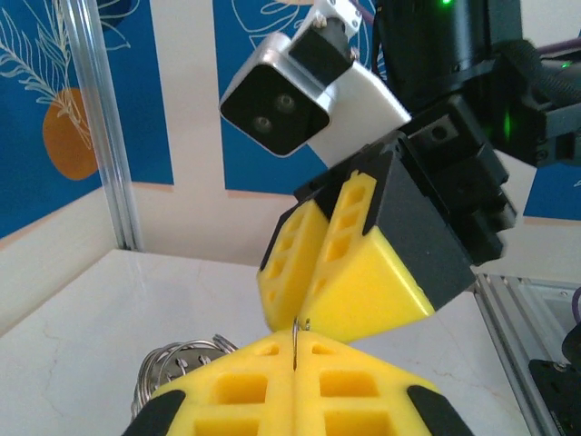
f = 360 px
- How far does the camera sit from the surface at x=486, y=174?
(1) 13.8 cm (2) 22.4 cm
- 1
- What's the range from the camera to the surface at x=18, y=113?
(1) 79.3 cm (2) 177.3 cm (3) 118.6 cm (4) 53.0 cm
- 4
- Distance from camera to the surface at x=472, y=140: does it exceed 8.2 cm?
(1) No (2) Yes
- 2
- From the camera's point of view, which is nearer: the surface at x=78, y=419 or the surface at x=308, y=203?
(1) the surface at x=78, y=419 (2) the surface at x=308, y=203
- 2
- Relative to the camera, is the surface at x=465, y=213 nearer than the surface at x=93, y=372?
(1) No (2) Yes
- 2
